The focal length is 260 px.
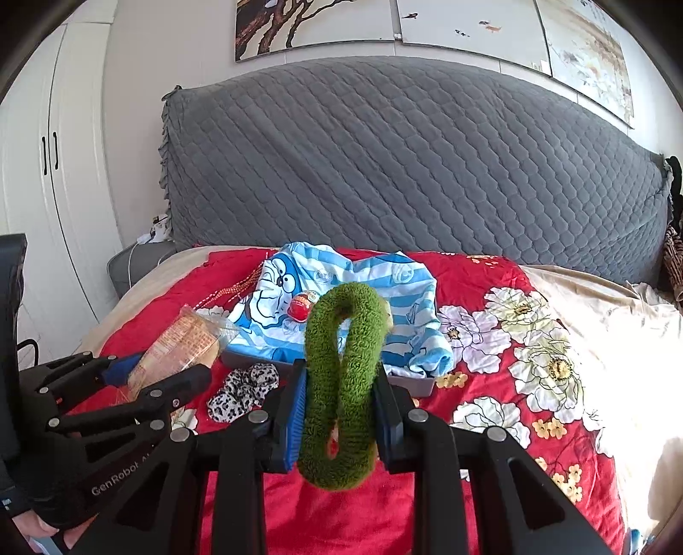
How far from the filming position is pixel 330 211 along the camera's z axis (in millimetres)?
687

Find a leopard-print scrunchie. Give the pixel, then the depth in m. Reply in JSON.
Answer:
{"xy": [245, 391], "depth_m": 0.288}

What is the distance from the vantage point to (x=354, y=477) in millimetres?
84

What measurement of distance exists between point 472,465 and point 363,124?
72.1 centimetres

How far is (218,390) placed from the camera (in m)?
0.32

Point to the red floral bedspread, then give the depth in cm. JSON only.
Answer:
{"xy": [491, 341], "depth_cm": 34.4}

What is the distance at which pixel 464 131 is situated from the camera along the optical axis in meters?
0.53

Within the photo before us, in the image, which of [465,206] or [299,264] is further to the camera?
[465,206]

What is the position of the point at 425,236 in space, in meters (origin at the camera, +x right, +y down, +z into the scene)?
(0.232, -0.166, 0.668)

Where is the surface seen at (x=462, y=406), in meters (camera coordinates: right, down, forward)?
(0.141, 0.124, 0.258)

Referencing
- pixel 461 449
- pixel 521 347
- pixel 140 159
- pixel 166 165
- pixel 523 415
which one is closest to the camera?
pixel 461 449

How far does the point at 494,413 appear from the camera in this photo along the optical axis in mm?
245

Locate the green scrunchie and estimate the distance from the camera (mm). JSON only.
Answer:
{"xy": [341, 384], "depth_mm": 96}

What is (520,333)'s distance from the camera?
344mm

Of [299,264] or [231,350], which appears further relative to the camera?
[299,264]

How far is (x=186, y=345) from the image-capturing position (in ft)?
0.48

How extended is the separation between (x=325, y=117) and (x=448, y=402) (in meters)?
0.70

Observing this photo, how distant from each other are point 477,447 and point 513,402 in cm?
26.5

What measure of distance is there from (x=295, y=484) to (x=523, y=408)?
27.4 centimetres

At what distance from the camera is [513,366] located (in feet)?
0.97
